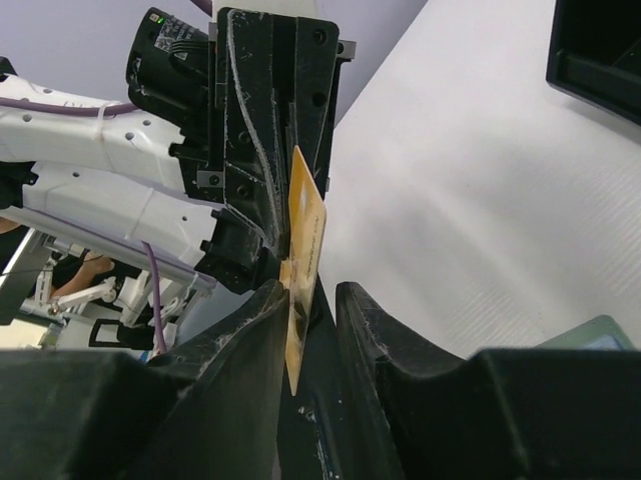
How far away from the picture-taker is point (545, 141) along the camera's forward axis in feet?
1.02

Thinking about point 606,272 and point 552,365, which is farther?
point 606,272

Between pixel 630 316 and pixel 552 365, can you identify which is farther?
pixel 630 316

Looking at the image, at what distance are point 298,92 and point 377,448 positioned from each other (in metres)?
0.15

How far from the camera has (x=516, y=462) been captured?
0.03 m

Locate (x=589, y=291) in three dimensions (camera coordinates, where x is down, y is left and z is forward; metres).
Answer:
(0.033, -0.169, 0.242)

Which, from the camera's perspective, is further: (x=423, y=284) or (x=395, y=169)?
(x=395, y=169)

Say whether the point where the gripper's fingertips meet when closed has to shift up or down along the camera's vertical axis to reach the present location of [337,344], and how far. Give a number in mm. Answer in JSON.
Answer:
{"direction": "down", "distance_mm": 96}

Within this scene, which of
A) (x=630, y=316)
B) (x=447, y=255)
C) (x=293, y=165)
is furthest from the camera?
(x=447, y=255)

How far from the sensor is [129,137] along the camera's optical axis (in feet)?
1.02

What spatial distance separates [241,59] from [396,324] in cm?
13.6

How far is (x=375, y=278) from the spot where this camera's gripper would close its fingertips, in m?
0.27

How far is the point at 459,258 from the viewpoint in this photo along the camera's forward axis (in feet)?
1.09

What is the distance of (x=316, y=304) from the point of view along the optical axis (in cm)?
47.6

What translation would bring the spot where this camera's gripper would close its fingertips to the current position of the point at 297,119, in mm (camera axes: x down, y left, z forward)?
(-71, 7, 21)

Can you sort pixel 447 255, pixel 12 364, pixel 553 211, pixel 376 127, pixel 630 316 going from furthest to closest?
pixel 376 127
pixel 447 255
pixel 553 211
pixel 630 316
pixel 12 364

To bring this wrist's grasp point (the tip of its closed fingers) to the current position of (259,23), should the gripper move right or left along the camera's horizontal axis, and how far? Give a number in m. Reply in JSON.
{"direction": "left", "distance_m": 0.024}

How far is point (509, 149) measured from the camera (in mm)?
335

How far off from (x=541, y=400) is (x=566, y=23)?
1.093ft

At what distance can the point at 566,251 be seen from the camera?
263mm

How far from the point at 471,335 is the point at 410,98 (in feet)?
1.05

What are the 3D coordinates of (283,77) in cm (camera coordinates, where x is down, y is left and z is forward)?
(-7.4, 1.7, 17.9)

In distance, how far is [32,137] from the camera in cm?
31.6

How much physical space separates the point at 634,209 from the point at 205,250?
0.39 metres

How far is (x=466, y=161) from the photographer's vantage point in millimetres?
371

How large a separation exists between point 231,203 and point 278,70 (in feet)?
0.22

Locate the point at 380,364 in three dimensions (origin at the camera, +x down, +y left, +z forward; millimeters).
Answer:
(22, -10, 67)
